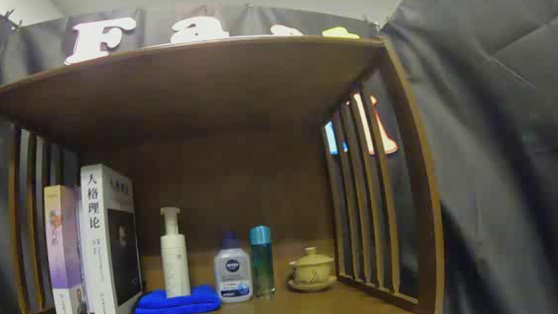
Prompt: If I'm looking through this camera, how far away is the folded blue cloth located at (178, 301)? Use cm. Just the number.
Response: 41.0

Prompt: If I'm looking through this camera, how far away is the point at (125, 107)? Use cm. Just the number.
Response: 46.3

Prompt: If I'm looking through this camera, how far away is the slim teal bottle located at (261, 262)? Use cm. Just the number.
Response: 51.2

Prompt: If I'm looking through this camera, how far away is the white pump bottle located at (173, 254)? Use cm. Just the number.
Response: 48.5

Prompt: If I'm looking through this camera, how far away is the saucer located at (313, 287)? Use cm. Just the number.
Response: 50.0

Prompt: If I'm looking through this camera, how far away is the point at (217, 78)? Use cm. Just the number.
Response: 43.8

